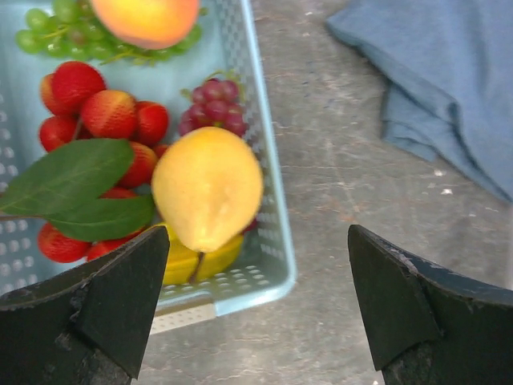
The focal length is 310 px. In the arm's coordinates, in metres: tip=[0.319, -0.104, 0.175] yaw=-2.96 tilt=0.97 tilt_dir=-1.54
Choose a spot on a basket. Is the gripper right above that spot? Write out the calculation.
Basket: pixel (260, 277)
Spot straight below the gripper: (237, 227)
Gap right in the image ~ 0.027 m
Gap up in the image ~ -0.043 m
Image right, in the arm's axes = (cos(yaw), sin(yaw)) = (cos(-2.96), sin(-2.96)) = (-0.984, -0.181)
Image up, in the arm's axes = (-sin(yaw), cos(yaw)) = (0.181, -0.984)
Move = gap right * image right + gap up * image up = 0.027 * (-0.984, -0.181) + (-0.043) * (0.181, -0.984) = (-0.034, 0.037) m
Target = tip + move = (0.319, -0.104) + (-0.034, 0.037) = (0.285, -0.067) m
Distance to move = sqrt((-0.034)**2 + 0.037**2) = 0.050 m
Lined up (within 0.02 m)? 0.050 >= 0.02, so no
